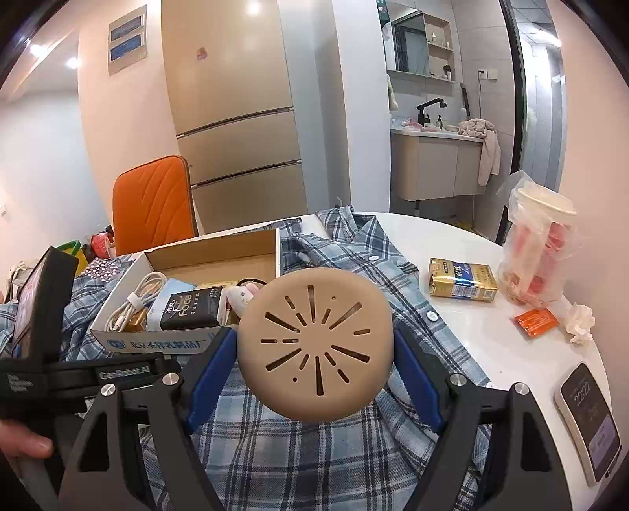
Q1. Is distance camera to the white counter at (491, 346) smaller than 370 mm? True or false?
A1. true

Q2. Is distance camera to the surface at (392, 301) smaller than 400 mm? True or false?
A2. true

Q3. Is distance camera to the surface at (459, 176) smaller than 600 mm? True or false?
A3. false

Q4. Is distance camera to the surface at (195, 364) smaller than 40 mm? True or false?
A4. false

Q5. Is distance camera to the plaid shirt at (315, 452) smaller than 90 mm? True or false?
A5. false

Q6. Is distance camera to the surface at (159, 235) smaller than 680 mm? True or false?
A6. true

